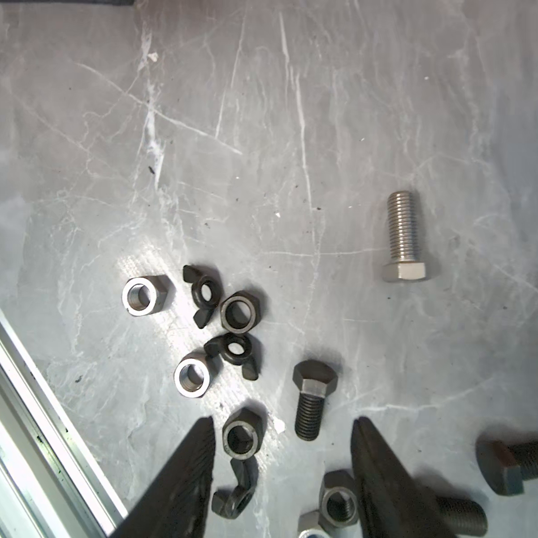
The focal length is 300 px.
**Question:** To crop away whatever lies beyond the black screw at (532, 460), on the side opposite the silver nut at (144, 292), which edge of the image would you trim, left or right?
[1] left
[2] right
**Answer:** 2

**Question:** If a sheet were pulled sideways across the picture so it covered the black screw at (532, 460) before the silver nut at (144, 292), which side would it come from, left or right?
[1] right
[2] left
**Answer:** 1

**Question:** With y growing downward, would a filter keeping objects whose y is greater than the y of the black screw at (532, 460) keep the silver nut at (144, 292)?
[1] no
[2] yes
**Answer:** 1

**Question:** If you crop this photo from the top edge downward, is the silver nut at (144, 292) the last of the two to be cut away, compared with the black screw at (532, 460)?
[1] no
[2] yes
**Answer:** 1

